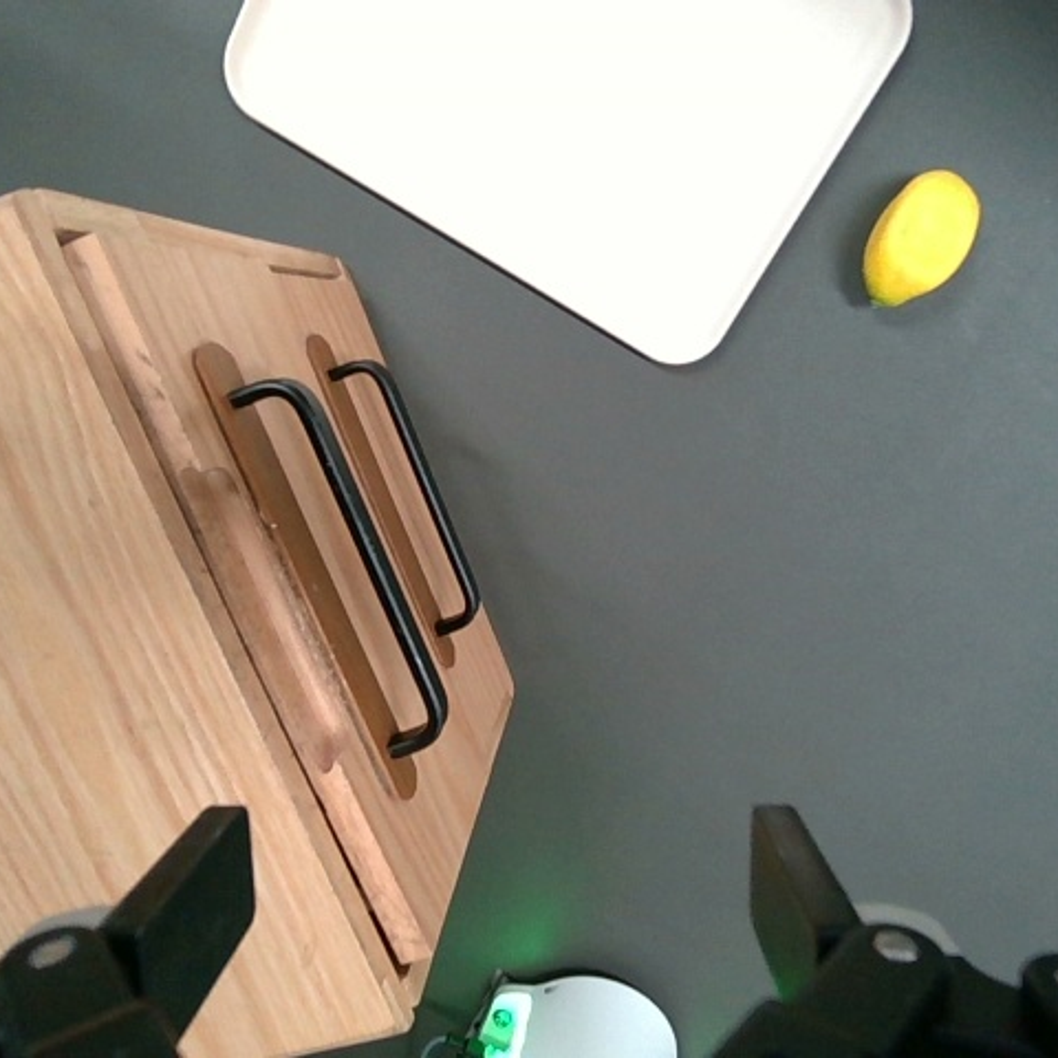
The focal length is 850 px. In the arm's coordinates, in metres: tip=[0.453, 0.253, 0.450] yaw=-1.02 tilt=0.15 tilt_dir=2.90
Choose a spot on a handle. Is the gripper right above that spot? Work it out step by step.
Handle: pixel (406, 743)
Spot straight below the gripper: (604, 452)
Gap right in the image ≈ -0.074 m
Gap up in the image ≈ -0.084 m
Image right, in the arm's axes = (cos(yaw), sin(yaw)) = (cos(-1.02), sin(-1.02)) = (0.523, -0.852)
Image up, in the arm's axes = (-sin(yaw), cos(yaw)) = (0.852, 0.523)
Move = gap right × image right + gap up × image up = -0.074 × (0.523, -0.852) + (-0.084) × (0.852, 0.523) = (-0.110, 0.019) m
Goal = tip + move = (0.453, 0.253) + (-0.110, 0.019) = (0.343, 0.272) m
Distance to move = √((-0.110)² + 0.019²) = 0.112 m
Lined up (within 0.02 m)? 0.112 ≥ 0.02, so no
